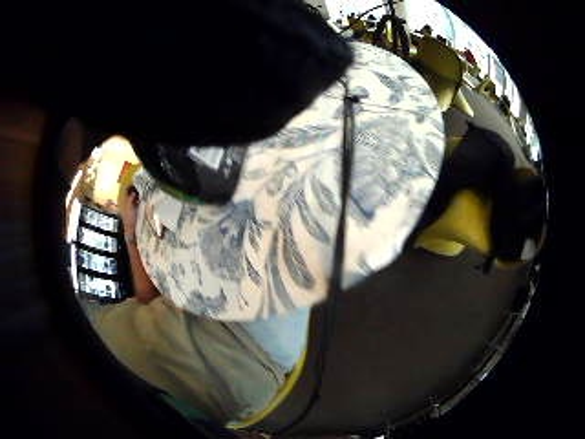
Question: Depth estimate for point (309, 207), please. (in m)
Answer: Around 0.113 meters.

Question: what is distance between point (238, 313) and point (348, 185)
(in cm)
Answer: Around 15.3 centimeters.

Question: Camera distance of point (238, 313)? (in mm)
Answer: Around 106 millimeters.

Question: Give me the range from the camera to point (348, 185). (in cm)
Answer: Around 10.8 centimeters.

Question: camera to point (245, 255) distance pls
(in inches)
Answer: Around 4.7 inches.

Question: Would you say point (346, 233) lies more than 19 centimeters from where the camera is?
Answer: No.

